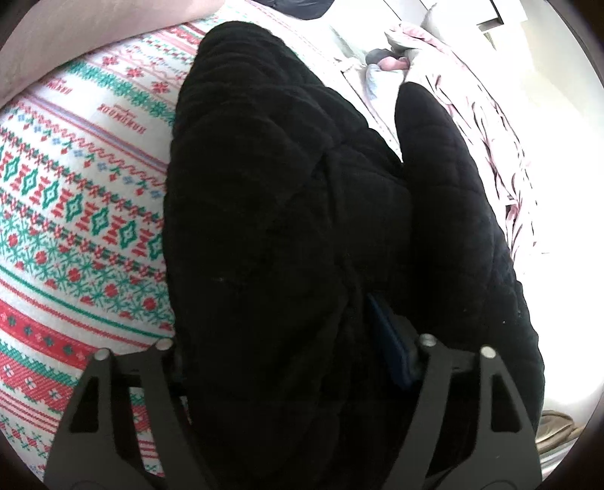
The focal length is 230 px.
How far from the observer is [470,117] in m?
0.36

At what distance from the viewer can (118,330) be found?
10.3 centimetres

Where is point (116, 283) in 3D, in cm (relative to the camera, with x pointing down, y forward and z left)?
(2.5, 10.9, 10.9)

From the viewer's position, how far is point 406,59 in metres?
0.36

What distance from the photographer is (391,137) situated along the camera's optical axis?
1.570 feet

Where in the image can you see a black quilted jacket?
(286,233)

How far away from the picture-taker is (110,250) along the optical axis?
11.0 cm

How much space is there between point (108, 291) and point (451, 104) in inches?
25.57

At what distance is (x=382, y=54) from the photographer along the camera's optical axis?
441mm

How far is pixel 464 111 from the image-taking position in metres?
0.36

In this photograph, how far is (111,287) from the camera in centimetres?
10.7

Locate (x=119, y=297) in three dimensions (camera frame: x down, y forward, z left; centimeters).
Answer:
(3.4, 10.9, 10.6)
